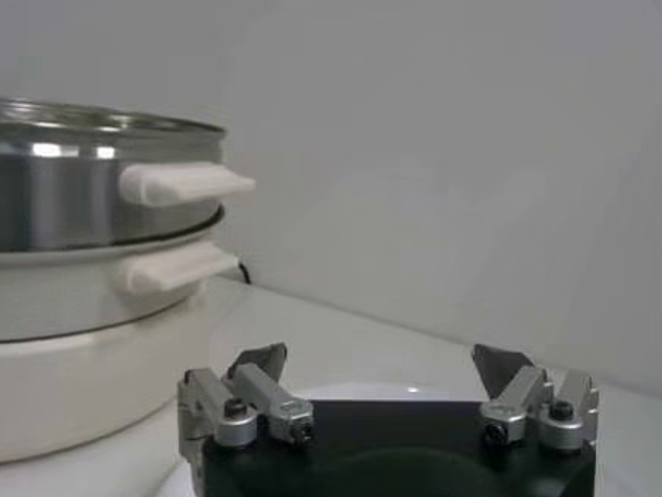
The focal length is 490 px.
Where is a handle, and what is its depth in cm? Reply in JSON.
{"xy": [158, 185], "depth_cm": 29.5}
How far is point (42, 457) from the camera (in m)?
0.327
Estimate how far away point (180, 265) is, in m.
0.332
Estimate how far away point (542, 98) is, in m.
0.505
